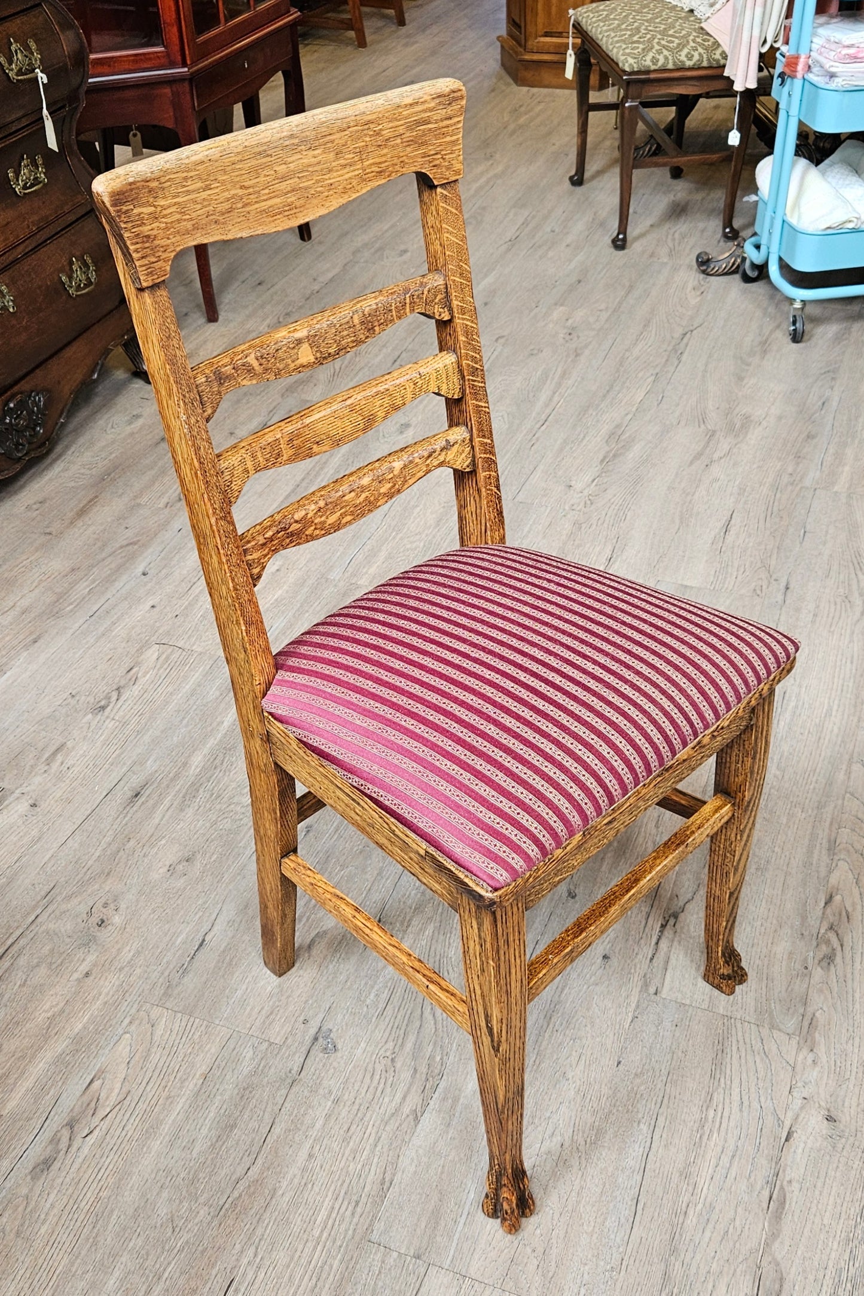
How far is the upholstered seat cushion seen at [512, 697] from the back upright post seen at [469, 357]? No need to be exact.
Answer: 1 foot
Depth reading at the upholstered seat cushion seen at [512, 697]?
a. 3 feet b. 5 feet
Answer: b
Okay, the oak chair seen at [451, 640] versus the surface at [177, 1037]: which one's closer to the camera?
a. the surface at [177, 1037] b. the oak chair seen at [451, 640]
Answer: b
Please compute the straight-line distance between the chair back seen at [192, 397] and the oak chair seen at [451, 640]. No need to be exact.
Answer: 1 foot
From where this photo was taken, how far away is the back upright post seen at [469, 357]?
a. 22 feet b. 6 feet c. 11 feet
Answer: b
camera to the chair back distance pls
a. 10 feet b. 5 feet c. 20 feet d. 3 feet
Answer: b
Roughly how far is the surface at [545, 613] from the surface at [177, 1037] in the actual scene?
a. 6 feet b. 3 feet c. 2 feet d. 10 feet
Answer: c
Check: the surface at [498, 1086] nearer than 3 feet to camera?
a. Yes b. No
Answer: b
